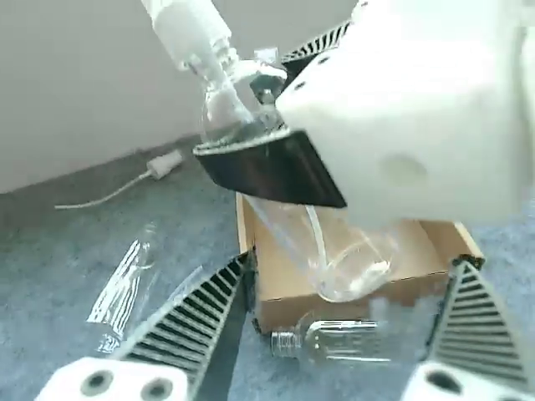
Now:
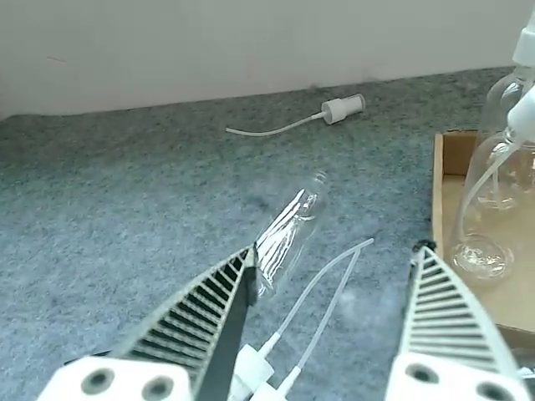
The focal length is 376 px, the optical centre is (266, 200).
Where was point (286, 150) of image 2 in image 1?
[121, 212]
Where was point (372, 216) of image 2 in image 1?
[204, 248]
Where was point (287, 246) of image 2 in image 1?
[133, 297]
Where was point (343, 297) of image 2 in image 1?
hidden
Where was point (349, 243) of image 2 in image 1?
[188, 276]
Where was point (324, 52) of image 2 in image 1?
[138, 119]
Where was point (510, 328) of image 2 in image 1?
[299, 297]
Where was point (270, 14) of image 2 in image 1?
[76, 96]
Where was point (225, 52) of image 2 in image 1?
[40, 136]
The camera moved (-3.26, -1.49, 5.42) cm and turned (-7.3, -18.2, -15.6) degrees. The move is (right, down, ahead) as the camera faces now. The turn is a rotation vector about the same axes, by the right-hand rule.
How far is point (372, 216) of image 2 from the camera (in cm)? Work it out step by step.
Match in image 1: (204, 248)
Lens distortion: small
Corrected for the turn = (204, 248) rotated by (7.3, 18.2, 15.6) degrees = (319, 198)
Shift in x = 319 - 372 = -53 px
Pixels from centre = 319 - 266 = 53 px
Depth = (focal length * move right - pixels from centre * move ahead) / shift = (376 * (-3.26) - 53 * 5.42) / (-53) = (-1225.76 - 287.26) / (-53) = -1513.02 / (-53) = 28.5 cm
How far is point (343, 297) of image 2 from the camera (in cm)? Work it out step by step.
Match in image 1: hidden, so can't triangulate
Depth by eye ~ 24.8 cm
